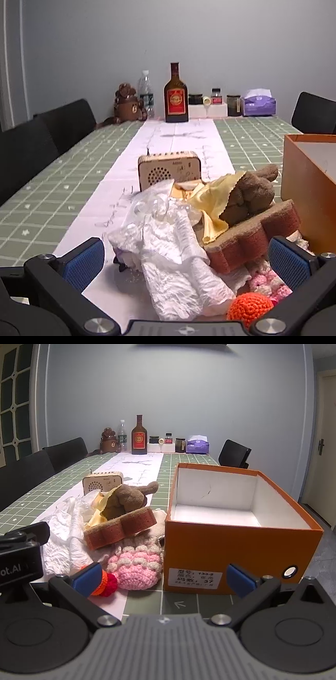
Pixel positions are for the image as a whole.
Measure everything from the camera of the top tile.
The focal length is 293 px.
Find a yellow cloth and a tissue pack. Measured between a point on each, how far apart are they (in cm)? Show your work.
Yellow cloth: pixel (210, 202), depth ≈ 36.8 cm
Tissue pack: pixel (258, 103), depth ≈ 125.8 cm
Offset in the image plane ≈ 45.1 cm
Depth offset = 125.8 − 36.8 = 89.0 cm
Straight-line distance = √(offset in the image plane² + depth offset²) = √(45.1² + 89.0²) = 99.8 cm
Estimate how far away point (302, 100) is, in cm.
115.0
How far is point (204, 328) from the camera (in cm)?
6.1
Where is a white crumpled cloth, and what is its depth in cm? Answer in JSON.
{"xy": [180, 257], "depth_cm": 29.3}
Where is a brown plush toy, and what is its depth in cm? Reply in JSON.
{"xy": [249, 193], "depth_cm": 34.2}
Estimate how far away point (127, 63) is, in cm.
128.2
